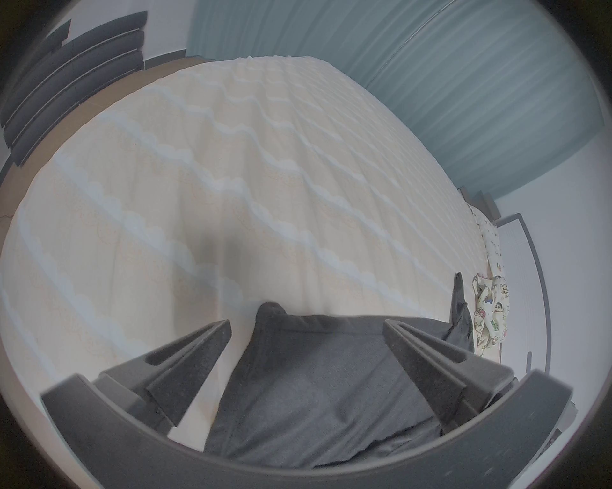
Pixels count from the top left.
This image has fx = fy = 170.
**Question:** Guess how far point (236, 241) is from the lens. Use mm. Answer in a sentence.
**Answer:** The camera is separated from point (236, 241) by 128 mm.

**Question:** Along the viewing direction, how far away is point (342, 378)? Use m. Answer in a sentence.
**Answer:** From where the picture was taken, point (342, 378) is about 0.118 m away.

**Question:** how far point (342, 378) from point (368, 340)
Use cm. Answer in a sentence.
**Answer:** The actual distance between point (342, 378) and point (368, 340) is close to 4.5 cm.

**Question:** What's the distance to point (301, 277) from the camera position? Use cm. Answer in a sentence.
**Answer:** Along the camera's viewing axis, point (301, 277) is 14.4 cm out.

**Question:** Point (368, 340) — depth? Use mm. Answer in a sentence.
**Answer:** Point (368, 340) has a depth from the camera of 143 mm.

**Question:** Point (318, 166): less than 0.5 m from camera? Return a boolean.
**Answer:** true

